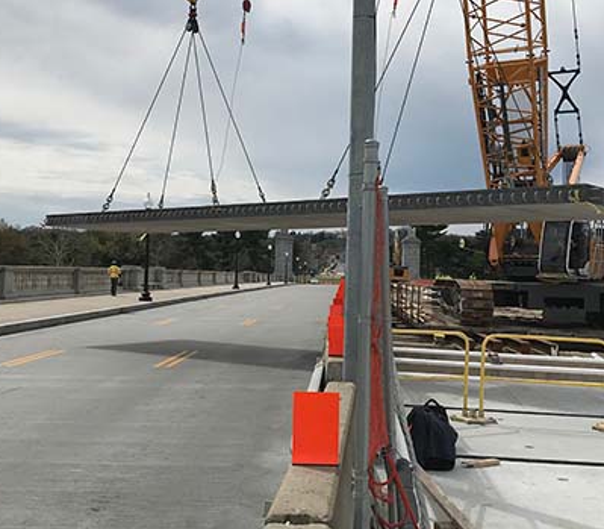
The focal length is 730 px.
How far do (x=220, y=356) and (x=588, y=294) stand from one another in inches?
441

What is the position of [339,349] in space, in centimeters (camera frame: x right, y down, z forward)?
(54, 122, 1059)

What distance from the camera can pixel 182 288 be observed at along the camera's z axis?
60534 millimetres

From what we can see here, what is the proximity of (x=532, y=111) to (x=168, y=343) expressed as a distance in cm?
1492

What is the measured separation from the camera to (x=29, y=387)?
1119 cm

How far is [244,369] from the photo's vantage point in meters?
14.0

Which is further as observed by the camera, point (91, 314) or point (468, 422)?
point (91, 314)

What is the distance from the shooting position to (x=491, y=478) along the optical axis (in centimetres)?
766

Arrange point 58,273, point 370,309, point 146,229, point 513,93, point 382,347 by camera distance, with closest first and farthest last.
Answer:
point 370,309 → point 382,347 → point 146,229 → point 513,93 → point 58,273

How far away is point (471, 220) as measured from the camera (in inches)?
674

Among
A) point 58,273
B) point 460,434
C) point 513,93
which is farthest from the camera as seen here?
point 58,273

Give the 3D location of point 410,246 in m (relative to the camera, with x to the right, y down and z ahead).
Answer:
(10.91, -1.81, 73.93)

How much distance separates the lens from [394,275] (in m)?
25.1

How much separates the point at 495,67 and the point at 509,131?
234 cm

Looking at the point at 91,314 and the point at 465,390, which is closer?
the point at 465,390

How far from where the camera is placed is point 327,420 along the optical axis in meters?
4.57

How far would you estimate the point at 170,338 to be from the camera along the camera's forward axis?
19.5 meters

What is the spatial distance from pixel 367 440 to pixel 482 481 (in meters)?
3.50

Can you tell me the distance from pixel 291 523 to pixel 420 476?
150 inches

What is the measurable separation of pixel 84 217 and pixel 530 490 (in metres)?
15.1

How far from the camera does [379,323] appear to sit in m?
5.61

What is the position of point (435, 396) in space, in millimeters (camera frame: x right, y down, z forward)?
(2192, 2174, 12159)
